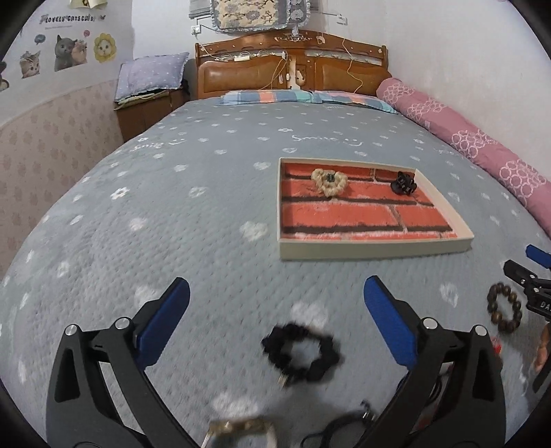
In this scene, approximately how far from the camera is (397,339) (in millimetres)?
67

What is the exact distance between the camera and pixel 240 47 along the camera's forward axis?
1.410m

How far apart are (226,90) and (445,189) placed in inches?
67.59

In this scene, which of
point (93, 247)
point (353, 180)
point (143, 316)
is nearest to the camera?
point (143, 316)

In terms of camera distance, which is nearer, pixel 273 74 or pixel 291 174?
pixel 291 174

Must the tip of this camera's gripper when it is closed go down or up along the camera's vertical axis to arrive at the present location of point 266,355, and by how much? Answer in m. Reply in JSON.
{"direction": "down", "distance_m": 0.093}

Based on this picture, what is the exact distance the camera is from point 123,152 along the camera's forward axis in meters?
0.626

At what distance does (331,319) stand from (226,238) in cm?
17.6

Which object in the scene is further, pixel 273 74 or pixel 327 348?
pixel 273 74

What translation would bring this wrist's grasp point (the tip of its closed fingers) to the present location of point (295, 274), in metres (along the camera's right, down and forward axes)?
(0.024, 0.031, 0.118)

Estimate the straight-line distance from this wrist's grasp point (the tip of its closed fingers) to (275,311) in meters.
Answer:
0.101

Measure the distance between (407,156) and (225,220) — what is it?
593 millimetres

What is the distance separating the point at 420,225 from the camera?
31.1 centimetres

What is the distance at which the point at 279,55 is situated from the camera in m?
1.440

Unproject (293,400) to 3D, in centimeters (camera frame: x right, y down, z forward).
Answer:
(1.5, 15.8, 13.6)

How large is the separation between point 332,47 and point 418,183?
1.783 meters

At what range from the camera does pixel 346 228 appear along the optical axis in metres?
0.306

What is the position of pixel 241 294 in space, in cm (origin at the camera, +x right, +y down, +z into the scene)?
(-3.8, 8.3, 22.5)

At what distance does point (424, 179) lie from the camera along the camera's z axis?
0.388 meters

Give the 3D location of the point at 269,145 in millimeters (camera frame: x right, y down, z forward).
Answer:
(-19, -211, 585)

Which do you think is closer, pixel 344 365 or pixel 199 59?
pixel 344 365

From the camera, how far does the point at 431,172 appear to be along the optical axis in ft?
1.603

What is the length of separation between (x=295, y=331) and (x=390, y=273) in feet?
0.485

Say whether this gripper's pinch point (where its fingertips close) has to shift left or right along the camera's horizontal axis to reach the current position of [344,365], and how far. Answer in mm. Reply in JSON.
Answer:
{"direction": "right", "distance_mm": 66}

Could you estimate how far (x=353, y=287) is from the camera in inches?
9.05

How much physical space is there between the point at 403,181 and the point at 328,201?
0.577ft

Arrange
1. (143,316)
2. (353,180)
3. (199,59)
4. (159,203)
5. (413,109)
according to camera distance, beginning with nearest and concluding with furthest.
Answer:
(143,316) < (159,203) < (353,180) < (413,109) < (199,59)
